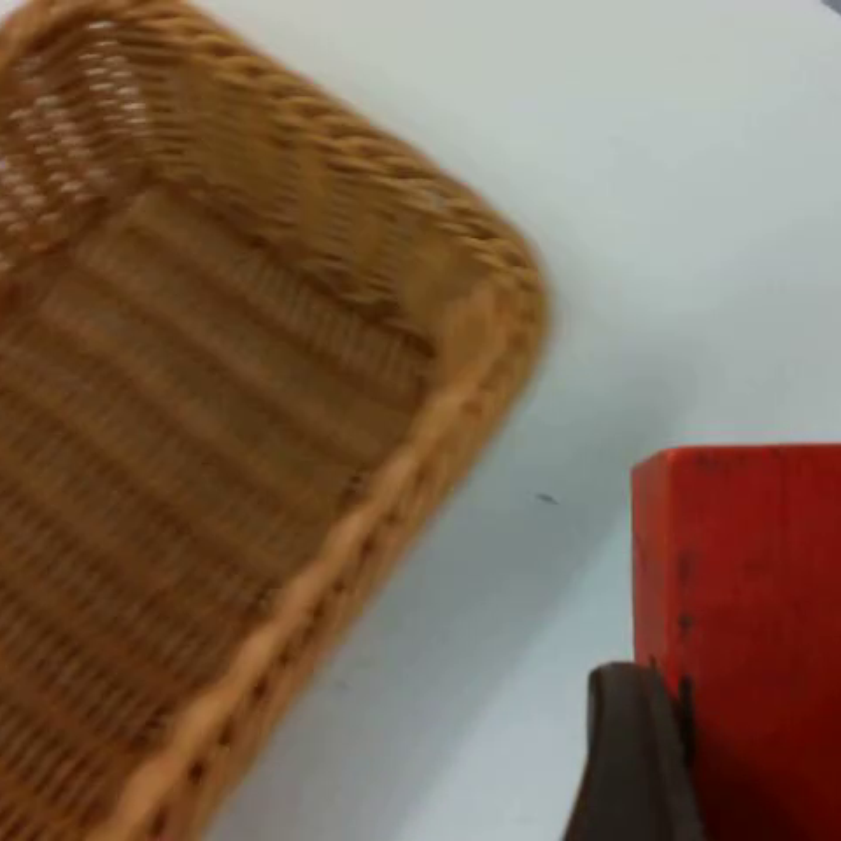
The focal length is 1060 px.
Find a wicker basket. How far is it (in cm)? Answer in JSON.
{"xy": [226, 337], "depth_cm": 35.7}
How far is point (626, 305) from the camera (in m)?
0.372
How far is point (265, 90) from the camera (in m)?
0.320
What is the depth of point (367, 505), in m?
0.292
